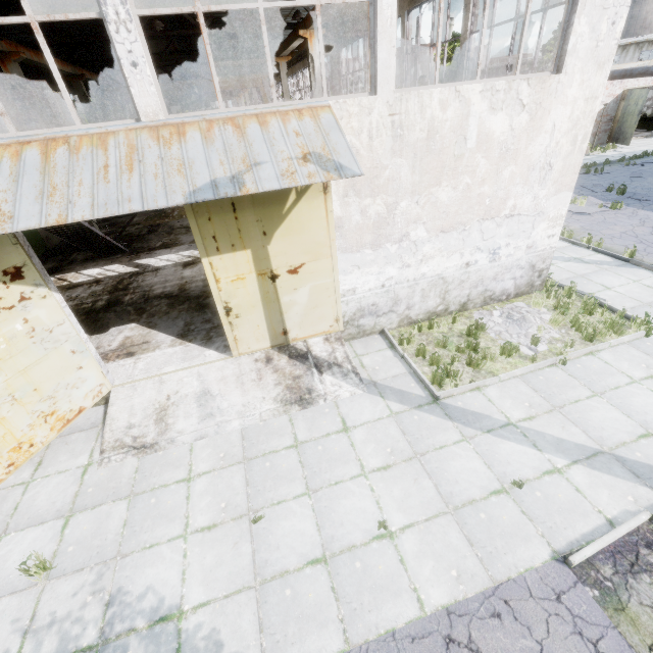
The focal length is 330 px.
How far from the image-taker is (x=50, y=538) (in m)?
5.27

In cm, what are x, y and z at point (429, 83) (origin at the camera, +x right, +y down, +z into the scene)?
(389, -924, 1240)

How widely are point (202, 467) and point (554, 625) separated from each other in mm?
5537

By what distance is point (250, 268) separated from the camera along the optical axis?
700 centimetres

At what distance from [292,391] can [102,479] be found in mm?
3878

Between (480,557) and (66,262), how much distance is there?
19034 millimetres

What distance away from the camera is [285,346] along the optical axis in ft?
27.1

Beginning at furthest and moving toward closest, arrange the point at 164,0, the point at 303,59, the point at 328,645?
1. the point at 303,59
2. the point at 164,0
3. the point at 328,645

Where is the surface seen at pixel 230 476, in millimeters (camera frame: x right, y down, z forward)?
(-1729, 2699, 5855)

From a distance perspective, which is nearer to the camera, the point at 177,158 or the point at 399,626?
the point at 399,626

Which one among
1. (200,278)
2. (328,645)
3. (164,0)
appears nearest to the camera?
(328,645)

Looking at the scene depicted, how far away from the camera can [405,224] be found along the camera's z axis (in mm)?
7520

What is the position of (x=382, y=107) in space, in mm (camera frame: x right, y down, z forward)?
(1044, -4108, 6129)

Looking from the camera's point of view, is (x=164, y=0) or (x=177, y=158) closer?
(x=177, y=158)

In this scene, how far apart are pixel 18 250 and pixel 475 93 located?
892 centimetres

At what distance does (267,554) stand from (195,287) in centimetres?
924

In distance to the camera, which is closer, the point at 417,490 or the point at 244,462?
the point at 417,490

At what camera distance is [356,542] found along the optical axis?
4789mm

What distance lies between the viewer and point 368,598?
4234mm

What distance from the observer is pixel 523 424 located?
242 inches

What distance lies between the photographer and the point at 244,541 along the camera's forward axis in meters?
4.95

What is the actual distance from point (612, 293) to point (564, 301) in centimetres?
201

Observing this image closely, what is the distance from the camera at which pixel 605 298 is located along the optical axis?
367 inches
